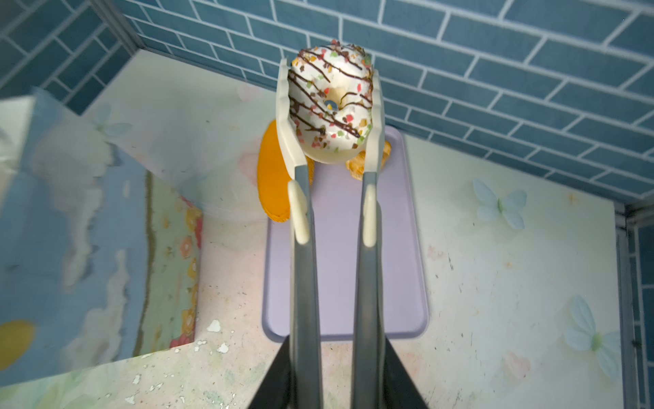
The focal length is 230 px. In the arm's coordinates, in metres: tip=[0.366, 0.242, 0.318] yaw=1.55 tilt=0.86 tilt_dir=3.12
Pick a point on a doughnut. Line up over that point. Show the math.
Doughnut: pixel (330, 73)
Going straight down, the gripper lands at: (330, 346)
Offset right in the picture ≈ 0.001 m
Offset up in the picture ≈ 0.141 m
Picture right, in the arm's axes = (cos(yaw), sin(yaw)) = (cos(1.55), sin(1.55)) = (0.021, 1.000)
Picture up, in the arm's axes = (-sin(yaw), cos(yaw)) = (-1.000, 0.021)
Move = offset right × picture right + offset up × picture up = 0.001 × (0.021, 1.000) + 0.141 × (-1.000, 0.021) = (-0.141, 0.004) m
Target = tip + move = (0.366, 0.242) + (-0.141, 0.004) = (0.225, 0.246) m
Length of the move = √((-0.141)² + 0.004²) = 0.141 m
Lined up already (within 0.02 m)? 0.141 ≥ 0.02, so no
